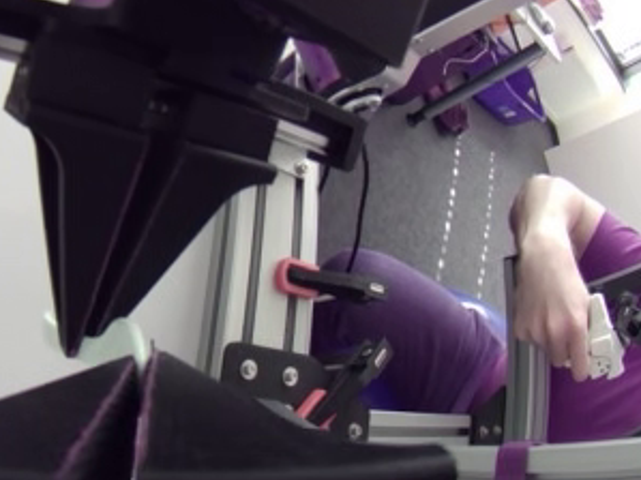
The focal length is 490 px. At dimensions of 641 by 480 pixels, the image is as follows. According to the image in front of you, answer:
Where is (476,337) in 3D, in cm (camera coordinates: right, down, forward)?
(31.2, 18.1, 89.9)

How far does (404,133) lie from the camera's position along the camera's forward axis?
2045 mm

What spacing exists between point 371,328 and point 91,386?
740 millimetres

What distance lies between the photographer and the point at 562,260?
490mm

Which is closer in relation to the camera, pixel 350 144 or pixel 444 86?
pixel 350 144

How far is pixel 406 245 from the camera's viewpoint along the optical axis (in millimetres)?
1859

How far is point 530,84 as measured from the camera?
286.8 cm

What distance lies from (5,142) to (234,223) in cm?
19.2

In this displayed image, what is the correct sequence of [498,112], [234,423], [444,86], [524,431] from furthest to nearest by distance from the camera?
[498,112] > [444,86] > [524,431] > [234,423]

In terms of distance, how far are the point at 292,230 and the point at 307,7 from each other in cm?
35.0

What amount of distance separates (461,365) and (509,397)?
10.91 inches

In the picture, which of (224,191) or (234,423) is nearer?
(234,423)

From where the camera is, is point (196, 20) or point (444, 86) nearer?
point (196, 20)

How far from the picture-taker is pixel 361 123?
0.174 metres

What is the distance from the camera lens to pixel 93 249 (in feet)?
0.375

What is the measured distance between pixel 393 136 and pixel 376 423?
1674mm

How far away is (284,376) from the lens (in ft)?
1.207

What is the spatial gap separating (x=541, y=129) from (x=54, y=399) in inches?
156.46

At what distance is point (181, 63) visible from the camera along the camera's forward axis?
0.109 m

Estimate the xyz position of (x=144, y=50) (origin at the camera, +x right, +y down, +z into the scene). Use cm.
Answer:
(-3.9, -4.5, 10.3)

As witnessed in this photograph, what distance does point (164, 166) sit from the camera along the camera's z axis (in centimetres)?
12.0

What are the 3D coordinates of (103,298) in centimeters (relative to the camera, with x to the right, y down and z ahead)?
(-6.1, 1.7, 12.9)

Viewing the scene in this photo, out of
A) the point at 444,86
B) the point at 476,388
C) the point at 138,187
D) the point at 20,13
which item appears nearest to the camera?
the point at 20,13
